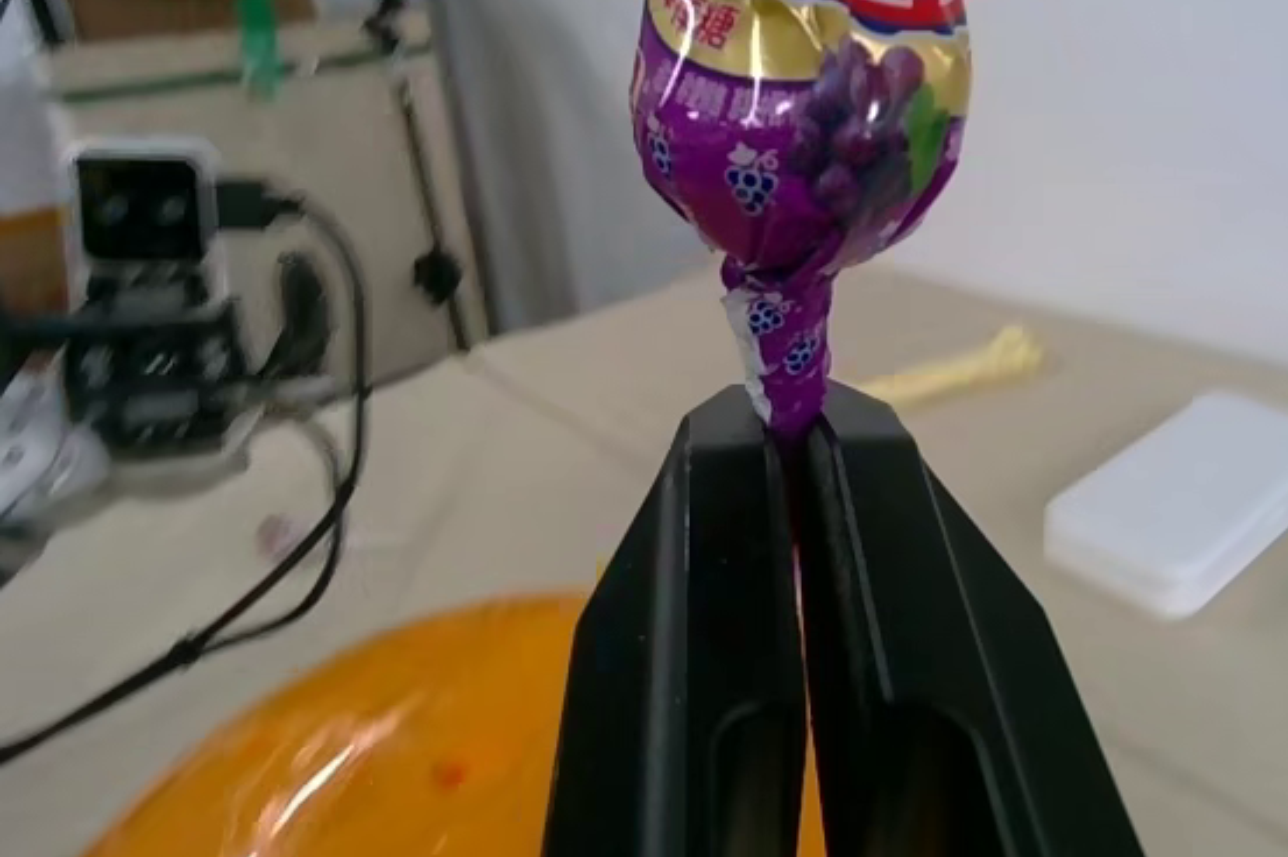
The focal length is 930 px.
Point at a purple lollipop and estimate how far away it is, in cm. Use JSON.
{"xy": [804, 94], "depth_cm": 6.9}
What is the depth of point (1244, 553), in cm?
40.4
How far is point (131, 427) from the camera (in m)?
0.302
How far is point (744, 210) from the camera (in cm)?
7.2
